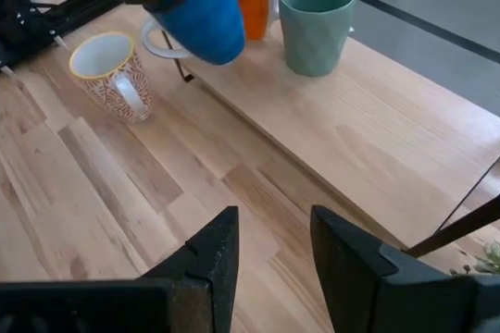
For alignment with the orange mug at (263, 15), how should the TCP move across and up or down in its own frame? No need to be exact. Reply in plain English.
To center the orange mug at (263, 15) on the tool axis, the gripper moves 1 cm right and 11 cm up.
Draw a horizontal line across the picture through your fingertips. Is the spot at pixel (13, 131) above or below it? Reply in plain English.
In the picture, the spot at pixel (13, 131) is above the fingertips.
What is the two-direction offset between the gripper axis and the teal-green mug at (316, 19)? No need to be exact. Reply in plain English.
That's 6 cm right and 9 cm up.
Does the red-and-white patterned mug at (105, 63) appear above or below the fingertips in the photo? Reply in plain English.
The red-and-white patterned mug at (105, 63) appears above the fingertips in the photo.
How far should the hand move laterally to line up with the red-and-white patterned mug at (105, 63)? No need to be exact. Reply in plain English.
20 cm left to line up with the red-and-white patterned mug at (105, 63).
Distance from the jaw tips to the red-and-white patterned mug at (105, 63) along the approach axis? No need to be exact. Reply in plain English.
32 cm more.
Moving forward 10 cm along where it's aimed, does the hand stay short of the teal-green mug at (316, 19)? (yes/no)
Yes.
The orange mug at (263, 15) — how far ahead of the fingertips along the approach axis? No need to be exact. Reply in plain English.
Around 36 cm to go.
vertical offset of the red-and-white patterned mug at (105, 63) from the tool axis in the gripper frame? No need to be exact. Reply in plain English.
It's 5 cm up.
